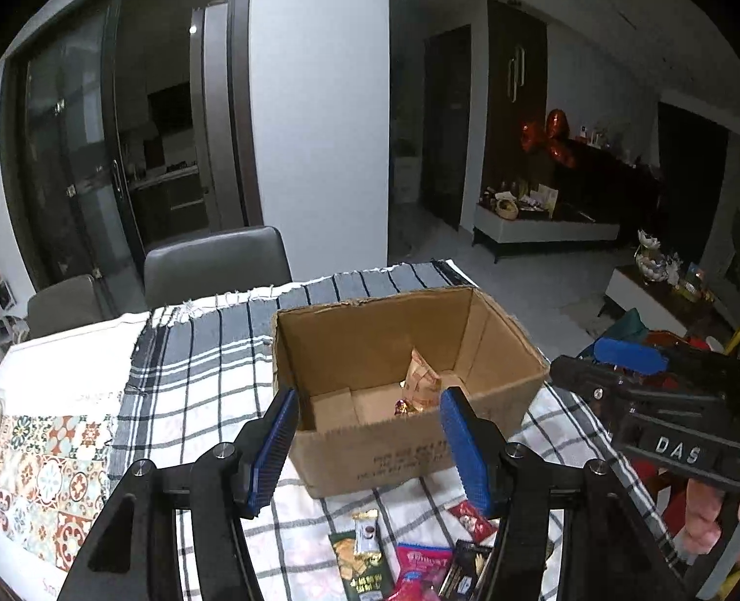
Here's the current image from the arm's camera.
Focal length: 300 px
<question>Say which is nearer to the lens: the spot at pixel [288, 224] or the spot at pixel [256, 133]. Answer in JSON.</question>
<answer>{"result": "spot at pixel [256, 133]"}</answer>
<question>Camera-to-spot at pixel [513, 231] range, in inches? Answer in JSON.</question>
<answer>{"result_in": 84.2}</answer>
<question>Which is closest to the camera between the box near [500, 335] and the checked cloth near [202, 375]? Answer in JSON.</question>
<answer>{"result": "box"}</answer>
<question>What's the camera's distance to the green pack near [358, 568], in inches? Answer in JSON.</question>
<answer>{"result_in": 7.8}</answer>
<question>How far is the spot at pixel [318, 476] from me, looking through this camera, in inches? Answer in JSON.</question>
<answer>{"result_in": 8.9}</answer>
